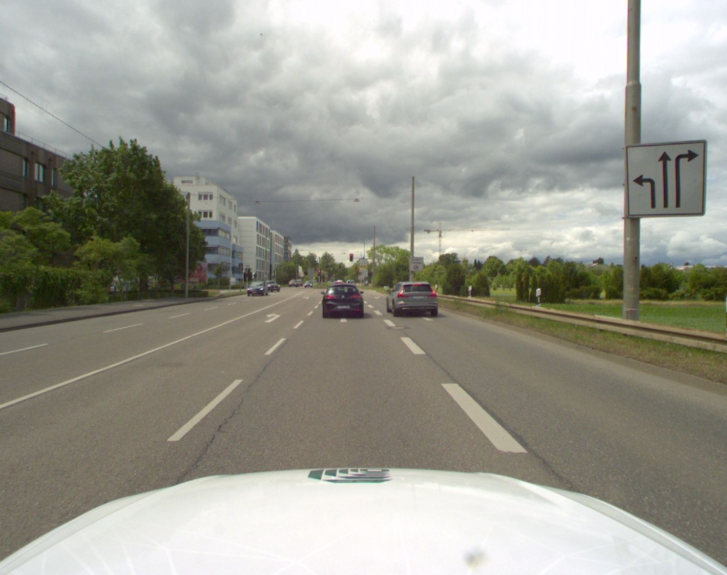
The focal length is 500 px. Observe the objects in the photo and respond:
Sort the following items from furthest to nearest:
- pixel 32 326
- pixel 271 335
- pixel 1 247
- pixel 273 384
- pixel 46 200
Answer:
pixel 46 200
pixel 1 247
pixel 32 326
pixel 271 335
pixel 273 384

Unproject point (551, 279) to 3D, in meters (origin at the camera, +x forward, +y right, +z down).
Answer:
(64.31, 23.74, -0.98)

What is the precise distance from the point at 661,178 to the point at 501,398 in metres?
6.76

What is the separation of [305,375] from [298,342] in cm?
432

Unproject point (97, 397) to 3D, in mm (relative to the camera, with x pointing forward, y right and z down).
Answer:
(6487, -3566, 1447)

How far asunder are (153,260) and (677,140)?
36174 mm

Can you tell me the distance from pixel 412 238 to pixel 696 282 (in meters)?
51.5

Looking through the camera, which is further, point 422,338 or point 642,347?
point 422,338

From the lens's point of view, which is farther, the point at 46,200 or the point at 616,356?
the point at 46,200

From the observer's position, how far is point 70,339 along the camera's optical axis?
13.5 metres

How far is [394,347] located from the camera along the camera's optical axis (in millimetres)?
11434

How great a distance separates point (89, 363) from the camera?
9.25 meters

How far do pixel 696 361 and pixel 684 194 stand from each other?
4.25m

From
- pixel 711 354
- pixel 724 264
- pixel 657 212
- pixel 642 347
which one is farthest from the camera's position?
pixel 724 264

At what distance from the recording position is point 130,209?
37271 millimetres

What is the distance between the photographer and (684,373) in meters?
7.36

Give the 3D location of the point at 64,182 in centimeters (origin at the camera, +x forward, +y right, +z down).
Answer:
(3715, -2313, -793)

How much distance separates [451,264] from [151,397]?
69.1m

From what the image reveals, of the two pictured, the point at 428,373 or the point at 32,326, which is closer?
the point at 428,373

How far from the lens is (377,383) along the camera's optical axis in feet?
24.2

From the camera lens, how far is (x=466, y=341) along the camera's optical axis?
40.0 feet

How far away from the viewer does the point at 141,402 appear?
20.7 ft

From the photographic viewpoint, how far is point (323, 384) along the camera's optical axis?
738 centimetres
